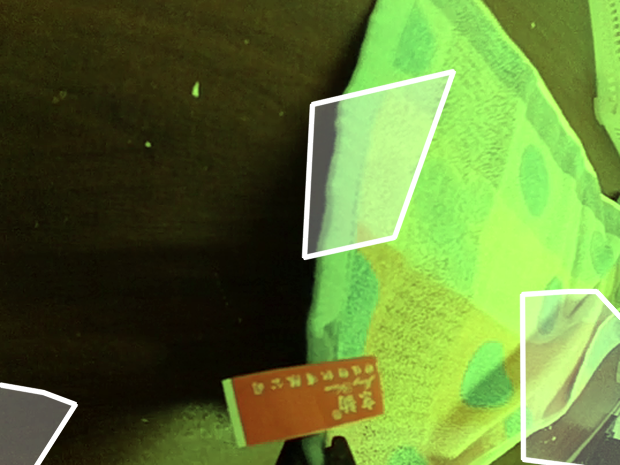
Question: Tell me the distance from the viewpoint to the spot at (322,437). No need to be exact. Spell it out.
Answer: three inches

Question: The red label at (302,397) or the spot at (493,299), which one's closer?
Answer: the red label at (302,397)

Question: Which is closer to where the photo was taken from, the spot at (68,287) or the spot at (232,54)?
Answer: the spot at (68,287)

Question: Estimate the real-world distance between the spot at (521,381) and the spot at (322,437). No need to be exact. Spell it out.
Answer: seven inches

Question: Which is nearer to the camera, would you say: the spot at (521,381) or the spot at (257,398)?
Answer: the spot at (257,398)

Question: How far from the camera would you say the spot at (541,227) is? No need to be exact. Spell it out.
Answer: nine inches

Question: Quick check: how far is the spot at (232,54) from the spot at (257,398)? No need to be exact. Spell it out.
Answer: four inches

